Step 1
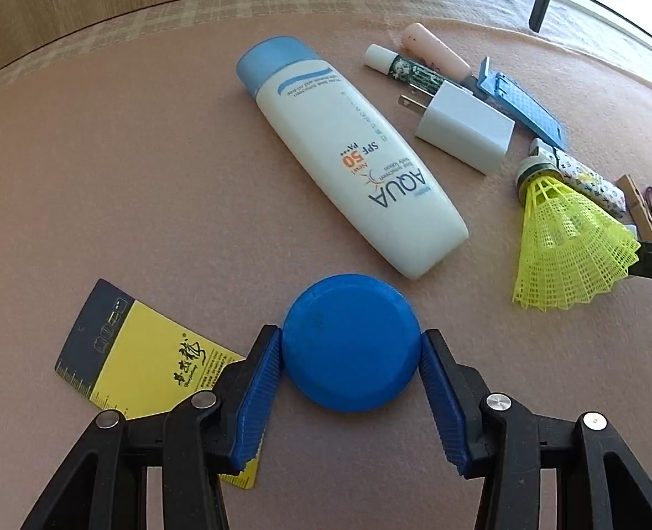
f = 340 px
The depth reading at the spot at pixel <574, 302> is 5 inches.
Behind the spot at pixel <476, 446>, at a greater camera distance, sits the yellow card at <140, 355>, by 2 inches.
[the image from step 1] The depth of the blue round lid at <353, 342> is 4 inches.
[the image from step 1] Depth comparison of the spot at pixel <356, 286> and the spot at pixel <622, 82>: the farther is the spot at pixel <622, 82>.
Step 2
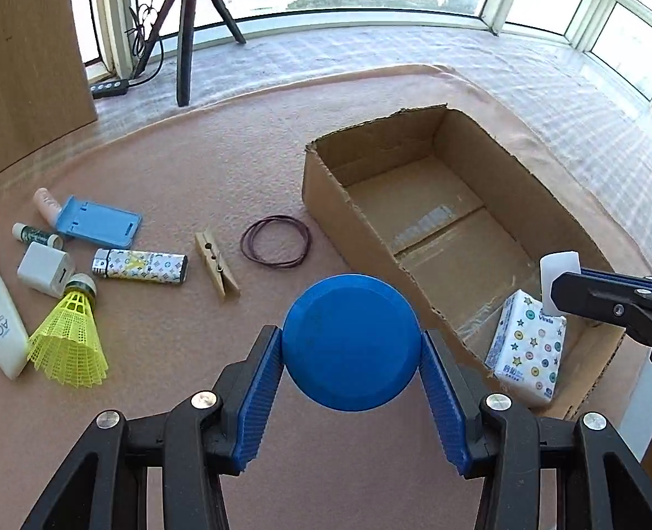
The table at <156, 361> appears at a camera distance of 8 inches.
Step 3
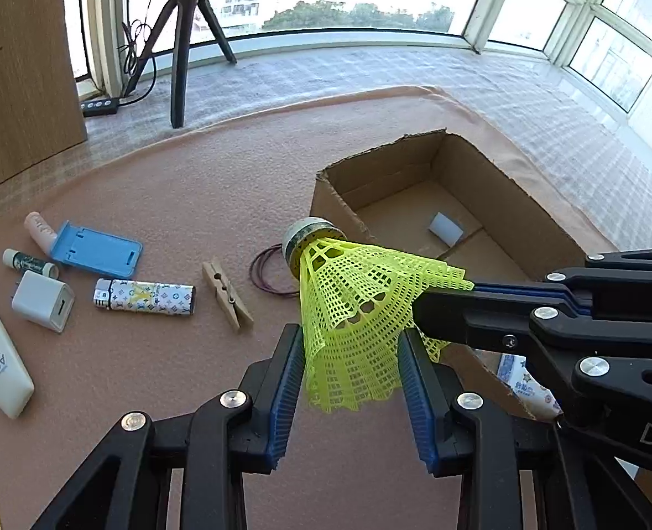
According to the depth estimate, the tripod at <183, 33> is 12 inches from the camera.
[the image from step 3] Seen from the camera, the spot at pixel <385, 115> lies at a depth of 16 inches.
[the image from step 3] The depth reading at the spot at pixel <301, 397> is 8 inches.
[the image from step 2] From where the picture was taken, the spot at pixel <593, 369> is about 7 inches away.
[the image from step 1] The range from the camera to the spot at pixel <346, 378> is 4 inches.
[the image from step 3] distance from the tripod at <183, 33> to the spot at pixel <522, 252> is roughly 17 inches
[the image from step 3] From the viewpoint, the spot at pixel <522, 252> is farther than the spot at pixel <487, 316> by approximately 8 inches.
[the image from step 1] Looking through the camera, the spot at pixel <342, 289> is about 5 inches away.
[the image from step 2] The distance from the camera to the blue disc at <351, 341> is 4 inches.
